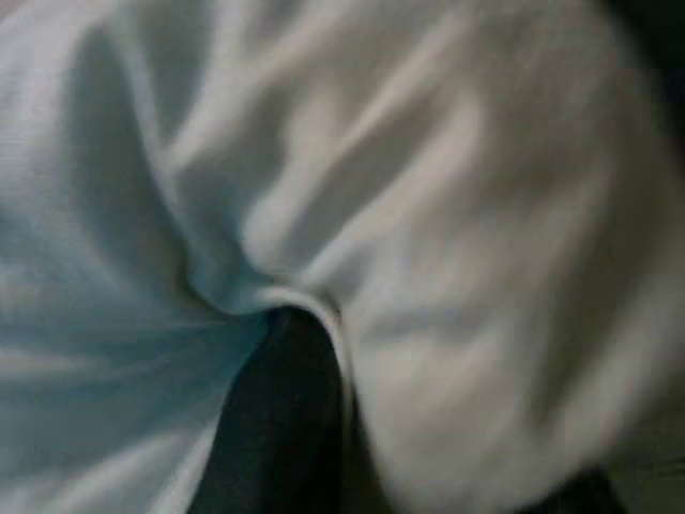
- nearest pick (pixel (73,384), pixel (273,394)): pixel (273,394)
- viewer distance to pixel (431,455): 5.8 cm
- distance pixel (365,405) to pixel (273,394): 1.4 cm
- pixel (61,364) distance from lens: 8.4 cm
